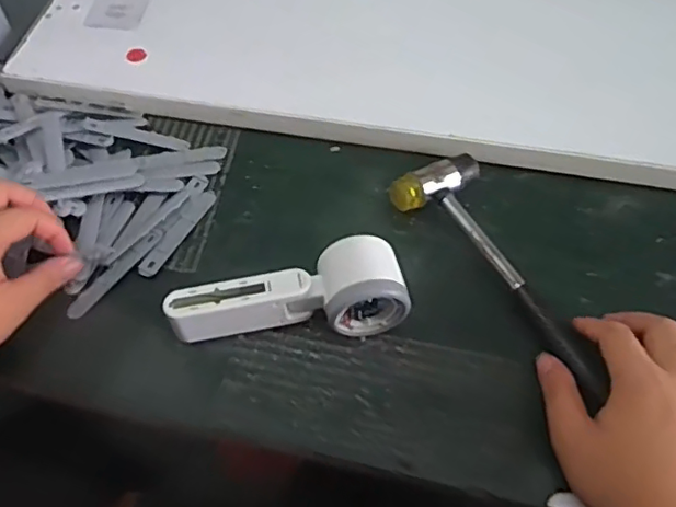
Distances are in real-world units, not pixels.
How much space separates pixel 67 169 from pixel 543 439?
41.8 cm

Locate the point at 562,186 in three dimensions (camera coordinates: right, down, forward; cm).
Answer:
(19.2, -5.8, 56.3)

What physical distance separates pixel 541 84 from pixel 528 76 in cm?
1.8

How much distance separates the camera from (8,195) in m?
0.462

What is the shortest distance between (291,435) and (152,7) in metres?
0.460

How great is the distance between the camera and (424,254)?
51.9 centimetres

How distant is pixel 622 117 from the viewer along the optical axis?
68.9cm

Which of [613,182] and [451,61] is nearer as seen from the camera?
[613,182]

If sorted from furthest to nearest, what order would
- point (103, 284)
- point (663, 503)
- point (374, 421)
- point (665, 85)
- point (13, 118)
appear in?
point (665, 85) → point (13, 118) → point (103, 284) → point (374, 421) → point (663, 503)

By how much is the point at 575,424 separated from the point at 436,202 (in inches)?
8.02

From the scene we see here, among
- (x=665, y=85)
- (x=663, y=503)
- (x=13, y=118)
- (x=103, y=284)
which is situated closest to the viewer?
(x=663, y=503)

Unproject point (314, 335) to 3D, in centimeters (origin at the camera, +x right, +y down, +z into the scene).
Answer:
(-1.8, 6.1, 47.7)

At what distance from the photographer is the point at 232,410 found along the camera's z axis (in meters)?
0.440

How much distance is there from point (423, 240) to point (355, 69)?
0.894 ft

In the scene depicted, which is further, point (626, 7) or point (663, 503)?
point (626, 7)

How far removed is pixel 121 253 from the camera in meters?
0.500

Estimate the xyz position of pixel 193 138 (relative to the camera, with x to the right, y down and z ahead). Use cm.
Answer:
(-13.5, -10.7, 58.3)

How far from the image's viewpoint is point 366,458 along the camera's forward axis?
433 millimetres

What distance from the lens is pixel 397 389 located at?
17.89 inches

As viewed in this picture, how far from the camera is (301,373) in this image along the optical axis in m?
0.457

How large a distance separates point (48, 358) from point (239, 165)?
0.225 meters

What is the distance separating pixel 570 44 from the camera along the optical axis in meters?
0.732

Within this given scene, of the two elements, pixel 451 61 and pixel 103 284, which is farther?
pixel 451 61
